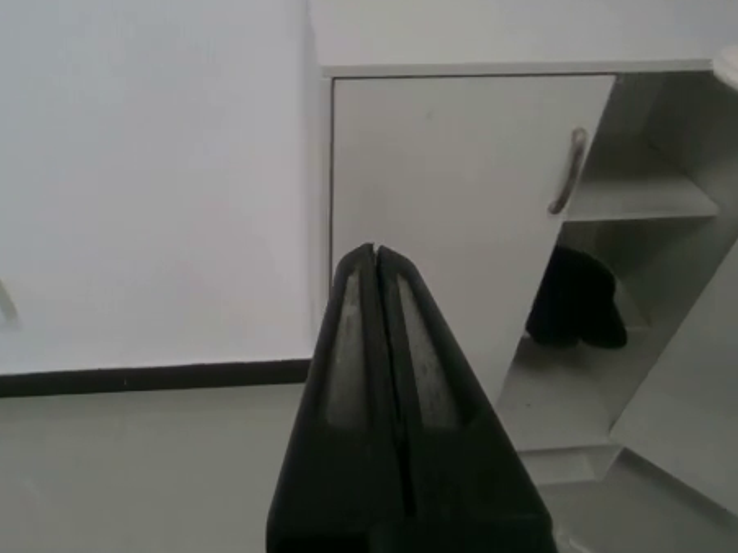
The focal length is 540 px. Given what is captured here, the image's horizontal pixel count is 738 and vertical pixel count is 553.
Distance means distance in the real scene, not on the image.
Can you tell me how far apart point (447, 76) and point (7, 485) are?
1120 millimetres

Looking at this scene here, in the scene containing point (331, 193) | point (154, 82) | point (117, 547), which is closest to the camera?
point (331, 193)

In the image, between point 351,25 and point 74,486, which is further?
point 74,486

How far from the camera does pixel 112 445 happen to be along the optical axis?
1.080 metres

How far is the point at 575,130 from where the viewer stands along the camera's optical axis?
561 millimetres

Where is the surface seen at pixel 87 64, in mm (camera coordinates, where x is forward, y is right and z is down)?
(735, -403, -304)

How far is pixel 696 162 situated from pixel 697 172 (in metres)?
0.015

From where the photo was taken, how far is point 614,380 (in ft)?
3.369

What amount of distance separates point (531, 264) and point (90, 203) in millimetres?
706

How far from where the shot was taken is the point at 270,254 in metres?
0.987

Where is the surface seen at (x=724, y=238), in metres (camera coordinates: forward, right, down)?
(0.758, 0.483, -0.052)

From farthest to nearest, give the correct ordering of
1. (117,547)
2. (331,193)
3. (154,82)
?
(117,547)
(154,82)
(331,193)

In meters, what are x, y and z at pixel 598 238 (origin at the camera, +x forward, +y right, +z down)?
(1.068, 0.443, -0.075)

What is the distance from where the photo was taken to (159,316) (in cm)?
104.9

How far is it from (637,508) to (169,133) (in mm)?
1131

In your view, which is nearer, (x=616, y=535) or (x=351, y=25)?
(x=351, y=25)

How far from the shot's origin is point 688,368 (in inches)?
33.43

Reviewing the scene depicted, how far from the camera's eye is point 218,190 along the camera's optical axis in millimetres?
887

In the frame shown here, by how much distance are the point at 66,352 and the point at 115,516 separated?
1.158 ft

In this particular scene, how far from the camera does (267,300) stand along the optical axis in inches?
41.82

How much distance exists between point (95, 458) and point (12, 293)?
37.7 centimetres

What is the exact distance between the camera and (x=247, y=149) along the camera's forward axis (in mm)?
850

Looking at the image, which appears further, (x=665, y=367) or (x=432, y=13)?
(x=665, y=367)
